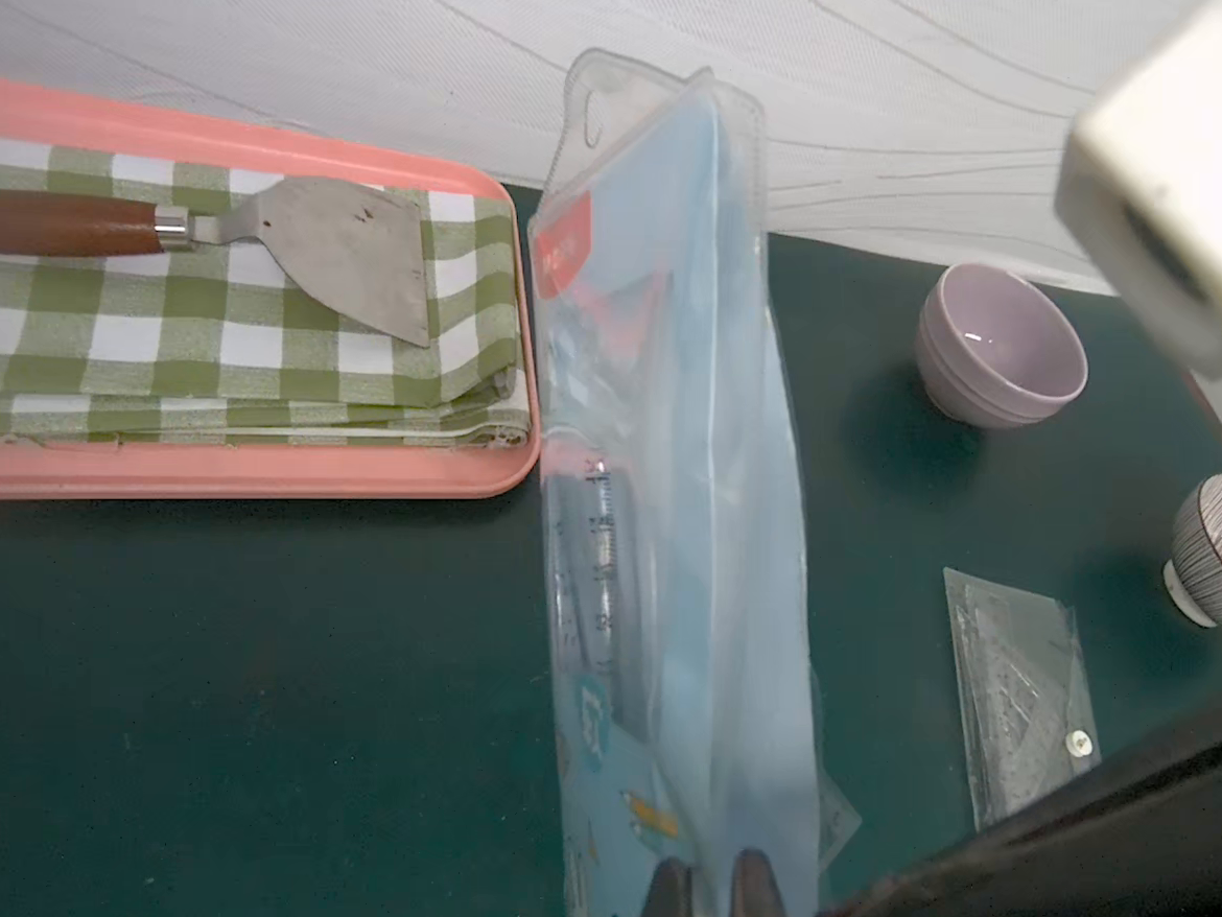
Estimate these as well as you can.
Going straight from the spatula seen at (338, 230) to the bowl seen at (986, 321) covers 405 mm.
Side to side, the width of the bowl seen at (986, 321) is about 116 mm.
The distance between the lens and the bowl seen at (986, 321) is 490 mm.
